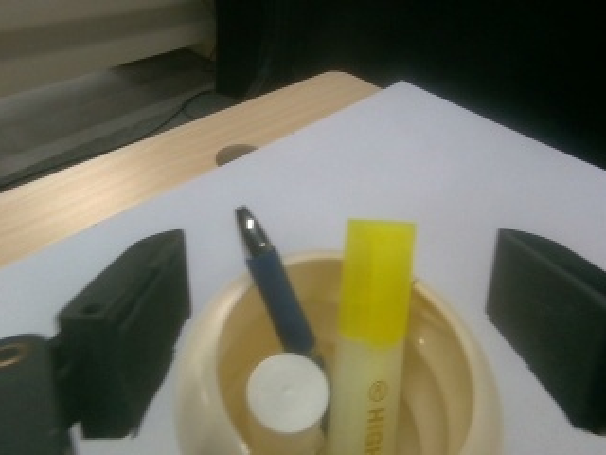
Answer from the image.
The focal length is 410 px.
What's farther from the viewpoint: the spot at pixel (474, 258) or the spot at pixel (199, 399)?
spot at pixel (474, 258)

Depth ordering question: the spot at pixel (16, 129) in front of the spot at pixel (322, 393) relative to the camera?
No.

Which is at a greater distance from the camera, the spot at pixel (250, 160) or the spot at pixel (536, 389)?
spot at pixel (250, 160)

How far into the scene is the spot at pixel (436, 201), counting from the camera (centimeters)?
35

